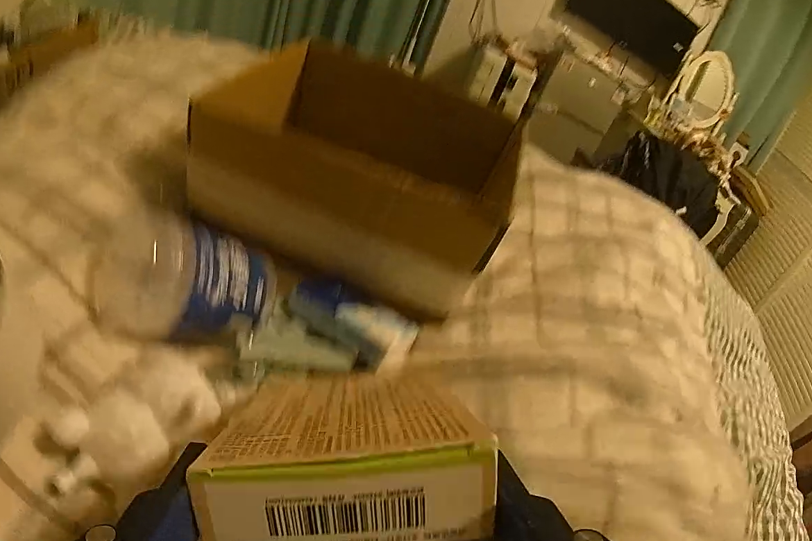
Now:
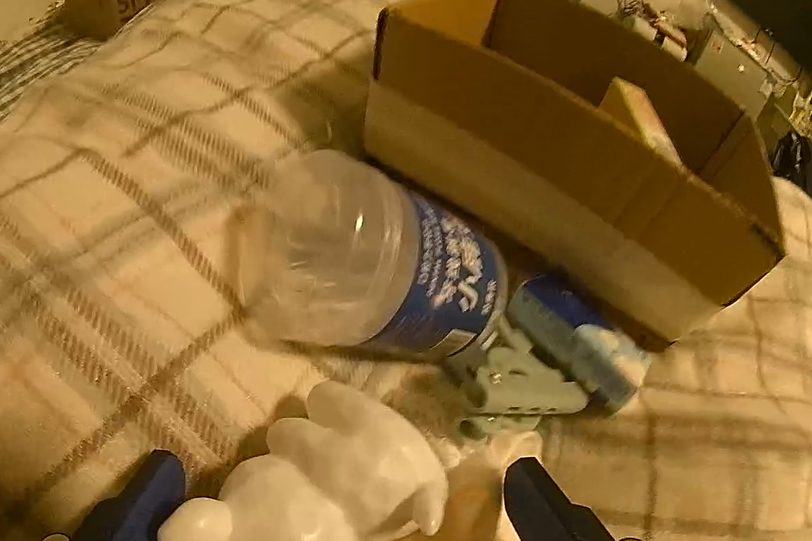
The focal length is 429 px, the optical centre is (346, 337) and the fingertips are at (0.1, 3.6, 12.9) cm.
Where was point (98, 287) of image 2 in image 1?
[9, 305]
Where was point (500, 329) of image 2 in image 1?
[275, 317]
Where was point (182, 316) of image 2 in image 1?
[61, 320]
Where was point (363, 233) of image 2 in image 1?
[162, 262]
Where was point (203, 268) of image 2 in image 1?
[72, 292]
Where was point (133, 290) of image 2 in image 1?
[30, 306]
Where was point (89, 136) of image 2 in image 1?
out of view
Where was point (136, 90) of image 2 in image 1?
[22, 169]
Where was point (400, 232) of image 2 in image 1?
[183, 259]
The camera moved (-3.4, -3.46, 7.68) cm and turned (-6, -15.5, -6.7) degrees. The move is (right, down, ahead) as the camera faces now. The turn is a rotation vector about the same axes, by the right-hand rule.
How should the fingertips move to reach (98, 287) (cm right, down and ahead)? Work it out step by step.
Match in image 1: (9, 305)
Lens distortion: too large to triangulate
Depth by eye ≈ 11.4 cm
Right of the camera ≈ -7.5 cm
Down from the camera ≈ -1.5 cm
Offset = (right, down, depth) - fingertips = (-7.5, -1.5, 11.4) - (0.1, 3.6, 12.9) = (-7.6, -5.1, -1.5) cm
Would closing now pinch that exact spot? no
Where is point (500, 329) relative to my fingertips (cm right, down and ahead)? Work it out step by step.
Match in image 1: (275, 317)
Lens distortion: small
Corrected for the turn = (275, 317) rotated by (6, 15.5, 6.7) degrees = (397, 270)
Disparity in x = 397 - 500 = -103 px
Pixels from centre = 397 - 346 = 51 px
Depth = (focal length × move right - pixels from centre × move ahead) / disparity = (429 × (-3.4) - 51 × 7.68) / (-103) = (-1458.6 - 391.68) / (-103) = -1850.28 / (-103) = 18.0 cm
Right of the camera ≈ 6.8 cm
Down from the camera ≈ -0.4 cm
Offset = (right, down, depth) - fingertips = (6.8, -0.4, 18.0) - (0.1, 3.6, 12.9) = (6.7, -4.0, 5.1) cm
Would closing now pinch that exact spot? no
